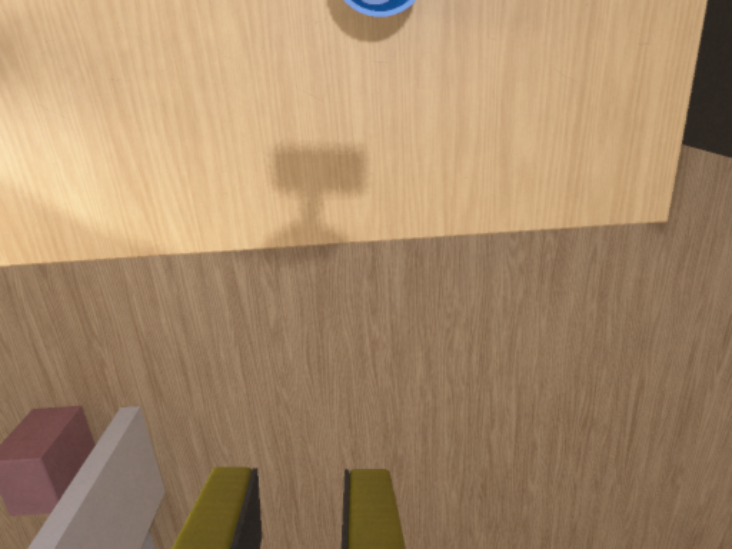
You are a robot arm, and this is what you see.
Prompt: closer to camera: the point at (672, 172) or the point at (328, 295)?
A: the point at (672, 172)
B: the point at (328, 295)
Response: A: the point at (672, 172)

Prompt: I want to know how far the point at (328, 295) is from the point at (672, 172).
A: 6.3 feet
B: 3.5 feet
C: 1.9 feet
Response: B: 3.5 feet

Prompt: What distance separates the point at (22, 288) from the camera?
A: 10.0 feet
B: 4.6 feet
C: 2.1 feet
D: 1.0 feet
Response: B: 4.6 feet

